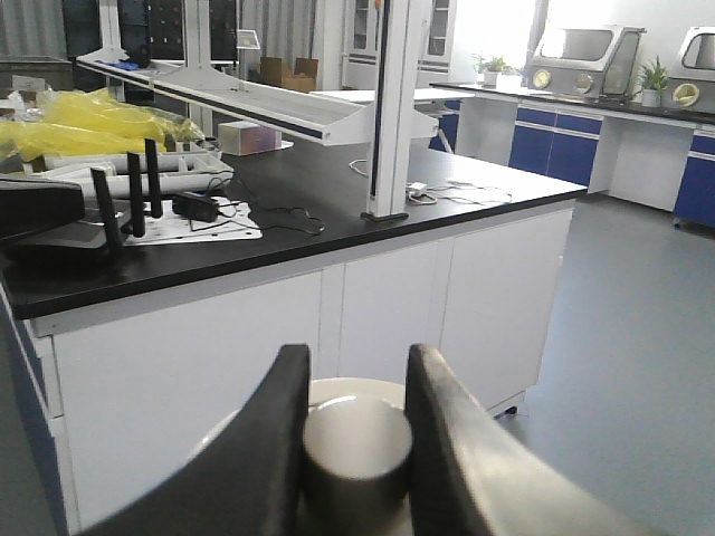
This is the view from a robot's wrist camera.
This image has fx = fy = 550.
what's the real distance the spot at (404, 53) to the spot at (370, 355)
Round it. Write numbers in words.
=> sixty-nine centimetres
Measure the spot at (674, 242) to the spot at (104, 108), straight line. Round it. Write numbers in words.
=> three hundred fifty-three centimetres
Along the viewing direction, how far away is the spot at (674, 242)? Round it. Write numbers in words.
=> three hundred sixty-eight centimetres
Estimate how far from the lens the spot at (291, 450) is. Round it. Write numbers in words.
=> nine centimetres
